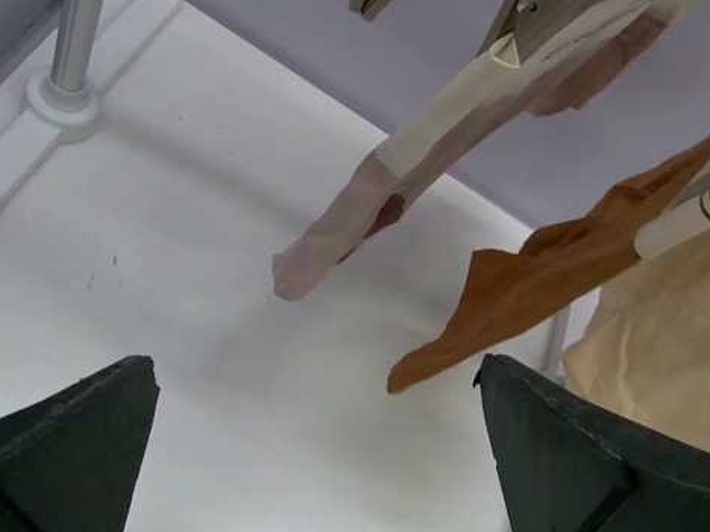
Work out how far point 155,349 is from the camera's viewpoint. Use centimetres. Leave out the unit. 45
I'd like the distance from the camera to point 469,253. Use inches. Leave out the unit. 25
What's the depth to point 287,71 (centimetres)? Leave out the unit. 63
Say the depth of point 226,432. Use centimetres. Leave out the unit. 45
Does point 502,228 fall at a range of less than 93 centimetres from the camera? Yep
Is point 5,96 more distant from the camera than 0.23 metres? Yep
